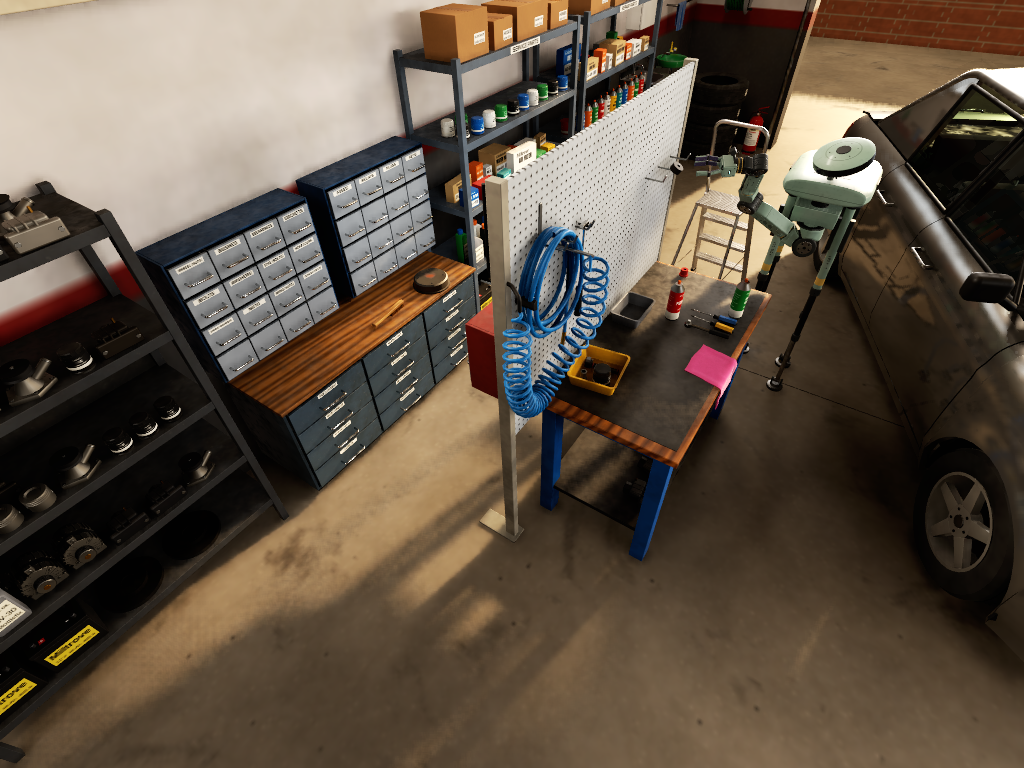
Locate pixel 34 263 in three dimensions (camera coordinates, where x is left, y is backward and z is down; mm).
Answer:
(1356, -1491, -342)

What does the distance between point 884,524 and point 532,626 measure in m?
1.860

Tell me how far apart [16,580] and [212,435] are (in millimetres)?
833

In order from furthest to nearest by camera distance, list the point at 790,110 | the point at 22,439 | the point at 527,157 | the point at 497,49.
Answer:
the point at 790,110
the point at 527,157
the point at 497,49
the point at 22,439

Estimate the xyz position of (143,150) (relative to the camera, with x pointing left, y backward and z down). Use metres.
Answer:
(1.390, -1.981, -0.881)

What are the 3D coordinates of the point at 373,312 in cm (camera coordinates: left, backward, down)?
(77.0, -291.8, -39.7)

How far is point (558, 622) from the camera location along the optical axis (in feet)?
7.710

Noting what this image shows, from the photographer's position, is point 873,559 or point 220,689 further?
point 873,559

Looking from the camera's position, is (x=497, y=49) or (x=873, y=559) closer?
(x=873, y=559)

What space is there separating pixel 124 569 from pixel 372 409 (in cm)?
130.2

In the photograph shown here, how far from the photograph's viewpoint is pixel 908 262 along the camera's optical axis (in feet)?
9.621

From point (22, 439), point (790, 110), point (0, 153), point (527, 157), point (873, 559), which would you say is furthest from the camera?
point (790, 110)

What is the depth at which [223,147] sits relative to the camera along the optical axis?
2217mm

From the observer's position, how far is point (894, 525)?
265.4 centimetres

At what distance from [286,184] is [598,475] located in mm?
2082

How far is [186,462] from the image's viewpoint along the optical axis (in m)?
2.233

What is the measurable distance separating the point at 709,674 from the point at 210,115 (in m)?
3.074

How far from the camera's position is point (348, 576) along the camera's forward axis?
99.57 inches

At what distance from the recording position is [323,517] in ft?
9.078

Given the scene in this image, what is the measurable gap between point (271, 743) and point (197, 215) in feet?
7.097

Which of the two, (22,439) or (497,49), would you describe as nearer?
(22,439)

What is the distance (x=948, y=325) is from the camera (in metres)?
2.511

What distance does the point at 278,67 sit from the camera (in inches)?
89.79
